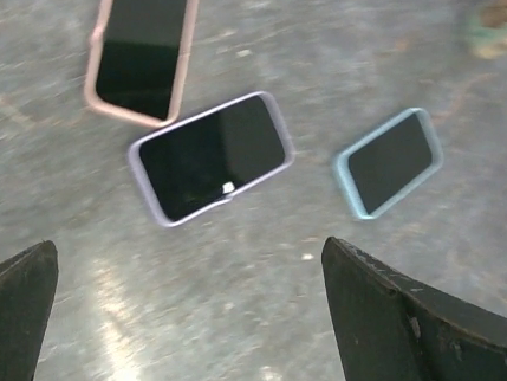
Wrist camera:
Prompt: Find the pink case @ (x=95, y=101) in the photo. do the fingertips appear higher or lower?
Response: lower

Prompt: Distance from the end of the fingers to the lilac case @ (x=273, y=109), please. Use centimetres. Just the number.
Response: 31.1

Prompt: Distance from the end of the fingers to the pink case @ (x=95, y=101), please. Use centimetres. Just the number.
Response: 23.6

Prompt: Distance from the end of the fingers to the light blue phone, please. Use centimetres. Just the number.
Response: 42.7

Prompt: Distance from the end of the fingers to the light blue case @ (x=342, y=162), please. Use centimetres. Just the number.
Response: 35.5

